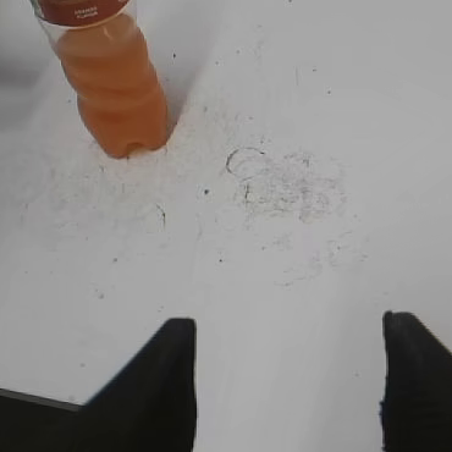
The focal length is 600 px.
Looking at the image, how far left or right of the fingertips is the bottle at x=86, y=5? Left 101 mm
How much does the wrist need to advance for the fingertips to be even with the bottle? About 240 mm
